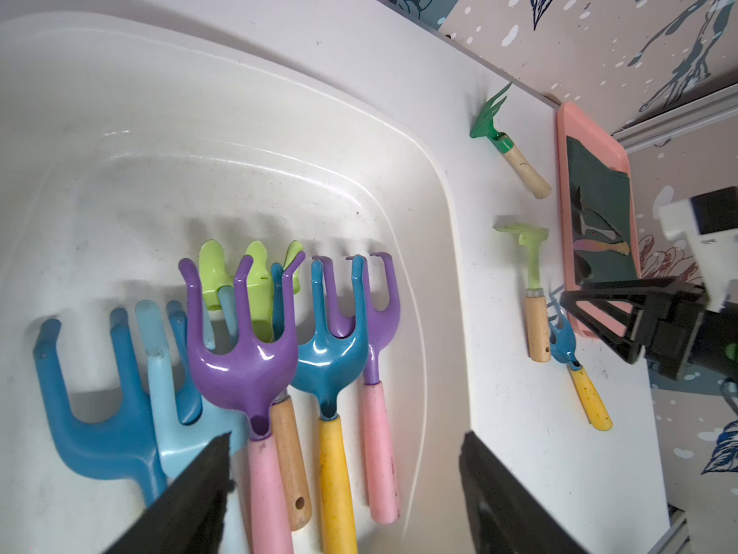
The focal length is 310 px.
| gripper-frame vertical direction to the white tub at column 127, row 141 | Up. |
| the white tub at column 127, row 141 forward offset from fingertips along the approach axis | 152 mm. |
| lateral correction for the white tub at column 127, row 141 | Left. |
